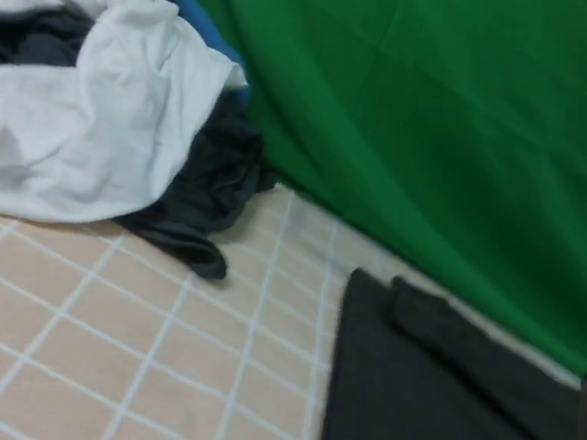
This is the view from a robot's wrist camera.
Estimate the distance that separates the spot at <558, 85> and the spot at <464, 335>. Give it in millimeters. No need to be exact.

Looks like 226 mm.

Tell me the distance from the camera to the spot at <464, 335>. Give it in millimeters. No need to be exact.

Approximately 574 mm.

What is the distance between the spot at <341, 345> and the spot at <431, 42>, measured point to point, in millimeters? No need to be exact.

Estimated: 268 mm.

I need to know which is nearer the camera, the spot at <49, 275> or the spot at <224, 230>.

That would be the spot at <49, 275>.

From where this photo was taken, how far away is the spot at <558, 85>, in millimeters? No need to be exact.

I'd estimate 570 mm.

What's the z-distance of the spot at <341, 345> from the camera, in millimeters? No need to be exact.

The spot at <341, 345> sits about 471 mm away.

